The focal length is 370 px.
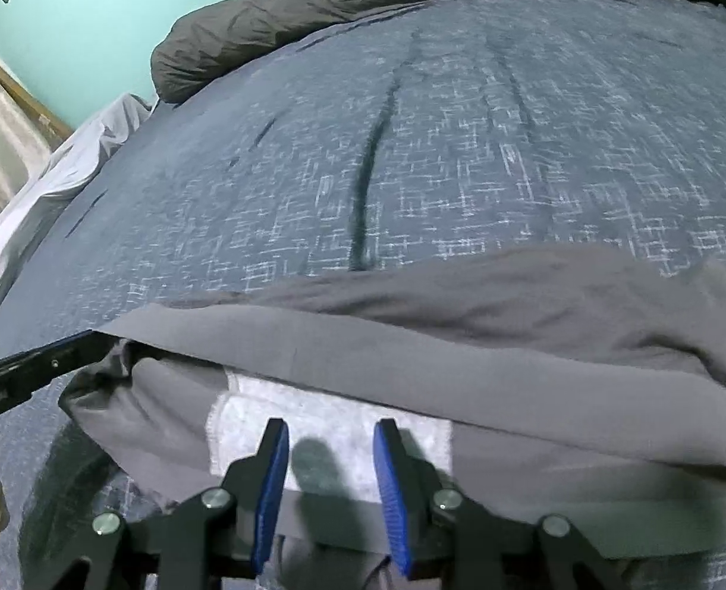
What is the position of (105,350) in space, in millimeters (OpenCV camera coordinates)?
(-158, 30, 182)

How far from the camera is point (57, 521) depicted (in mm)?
143

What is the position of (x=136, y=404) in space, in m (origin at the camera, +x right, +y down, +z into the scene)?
(-0.121, 0.056, 0.161)

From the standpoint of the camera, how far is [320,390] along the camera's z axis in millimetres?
138

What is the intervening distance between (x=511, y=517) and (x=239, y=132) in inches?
18.42

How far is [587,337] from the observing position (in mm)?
117

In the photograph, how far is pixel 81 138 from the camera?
1.00 m

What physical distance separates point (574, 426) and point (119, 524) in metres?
0.13

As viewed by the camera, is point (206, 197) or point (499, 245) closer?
point (499, 245)

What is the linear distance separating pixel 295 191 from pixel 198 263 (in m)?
0.09

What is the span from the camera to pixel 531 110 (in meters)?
0.22

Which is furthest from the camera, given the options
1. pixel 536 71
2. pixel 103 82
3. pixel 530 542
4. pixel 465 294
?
pixel 103 82

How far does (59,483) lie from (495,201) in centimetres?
33.7

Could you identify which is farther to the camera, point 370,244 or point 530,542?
point 370,244

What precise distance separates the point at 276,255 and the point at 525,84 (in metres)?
0.25

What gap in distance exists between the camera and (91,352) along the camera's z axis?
17.4 centimetres

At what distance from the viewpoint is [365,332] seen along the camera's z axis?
14.2 centimetres

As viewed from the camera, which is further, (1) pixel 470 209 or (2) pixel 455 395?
(1) pixel 470 209

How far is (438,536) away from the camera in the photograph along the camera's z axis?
0.07m

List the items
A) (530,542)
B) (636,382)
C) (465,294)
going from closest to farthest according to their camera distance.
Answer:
1. (530,542)
2. (636,382)
3. (465,294)

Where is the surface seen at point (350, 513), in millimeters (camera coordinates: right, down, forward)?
(-3, 73, 107)

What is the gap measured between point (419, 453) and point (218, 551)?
0.07 meters

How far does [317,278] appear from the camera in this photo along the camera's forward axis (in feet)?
0.57
